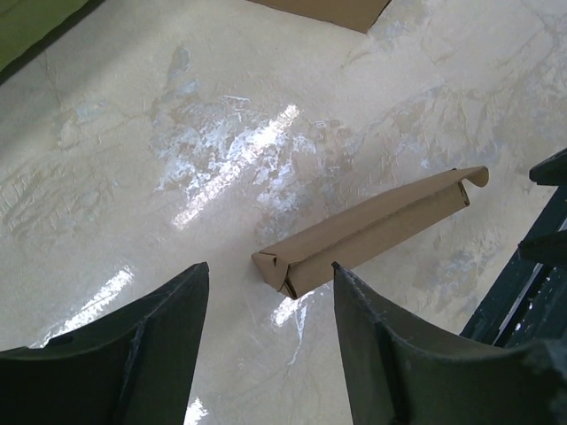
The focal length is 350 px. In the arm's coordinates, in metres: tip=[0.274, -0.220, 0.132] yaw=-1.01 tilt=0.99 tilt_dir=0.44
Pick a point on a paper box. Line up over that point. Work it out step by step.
Paper box: pixel (372, 232)
Going straight down, the gripper lands at: (247, 268)
Gap right in the image ≈ 0.063 m
Gap up in the image ≈ 0.022 m
Image right, in the arm's axes = (cos(yaw), sin(yaw)) = (cos(-1.01), sin(-1.01)) = (0.532, -0.847)
Image up, in the arm's axes = (-sin(yaw), cos(yaw)) = (0.847, 0.532)
Move = gap right × image right + gap up × image up = 0.063 × (0.532, -0.847) + 0.022 × (0.847, 0.532) = (0.052, -0.042) m
Goal = tip + move = (0.274, -0.220) + (0.052, -0.042) = (0.326, -0.262) m
Distance to move = √(0.052² + (-0.042)²) = 0.067 m
Lined up before moving (within 0.02 m)? 0.067 ≥ 0.02, so no
